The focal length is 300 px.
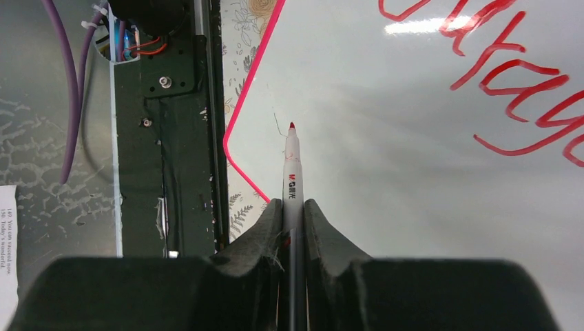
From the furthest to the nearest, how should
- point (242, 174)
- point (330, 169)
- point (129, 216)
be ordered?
point (129, 216) > point (242, 174) > point (330, 169)

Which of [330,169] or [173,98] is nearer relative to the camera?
[330,169]

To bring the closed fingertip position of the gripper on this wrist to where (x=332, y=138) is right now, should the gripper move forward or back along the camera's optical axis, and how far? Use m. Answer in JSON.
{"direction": "forward", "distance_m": 0.076}

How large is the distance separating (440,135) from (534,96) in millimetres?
48

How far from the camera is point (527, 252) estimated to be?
17.8cm

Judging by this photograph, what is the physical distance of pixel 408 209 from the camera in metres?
0.21

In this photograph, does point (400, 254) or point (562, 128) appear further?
point (400, 254)

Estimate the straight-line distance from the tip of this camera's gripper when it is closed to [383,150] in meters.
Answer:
0.09

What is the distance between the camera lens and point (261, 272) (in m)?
0.06

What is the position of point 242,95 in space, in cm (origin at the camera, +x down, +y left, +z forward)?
(-6.4, 4.5, 25.9)

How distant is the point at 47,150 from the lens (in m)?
0.39

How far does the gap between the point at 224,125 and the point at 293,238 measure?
0.863 ft

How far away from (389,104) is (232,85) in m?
0.22

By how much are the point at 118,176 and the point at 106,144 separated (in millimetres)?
46

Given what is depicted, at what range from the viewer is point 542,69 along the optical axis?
0.14m

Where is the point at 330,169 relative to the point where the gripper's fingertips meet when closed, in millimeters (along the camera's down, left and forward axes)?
(-17, -30, 91)

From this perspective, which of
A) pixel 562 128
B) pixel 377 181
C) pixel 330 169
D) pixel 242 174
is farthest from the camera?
pixel 242 174

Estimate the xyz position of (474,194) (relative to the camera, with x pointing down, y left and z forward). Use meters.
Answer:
(0.015, -0.110, 0.181)

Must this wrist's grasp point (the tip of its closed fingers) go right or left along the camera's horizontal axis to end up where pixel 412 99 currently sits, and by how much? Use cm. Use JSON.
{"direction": "right", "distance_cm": 7.1}

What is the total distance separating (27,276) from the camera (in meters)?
0.38

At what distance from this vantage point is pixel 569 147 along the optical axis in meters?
0.14

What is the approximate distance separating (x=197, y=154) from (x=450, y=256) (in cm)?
28.0

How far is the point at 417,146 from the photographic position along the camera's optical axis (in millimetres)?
189

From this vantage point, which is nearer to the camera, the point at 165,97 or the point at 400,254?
the point at 400,254

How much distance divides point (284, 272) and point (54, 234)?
41.0cm

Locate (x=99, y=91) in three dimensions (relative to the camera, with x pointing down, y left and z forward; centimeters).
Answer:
(-10.0, 25.2, 38.0)

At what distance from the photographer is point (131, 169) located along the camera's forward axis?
36.4cm
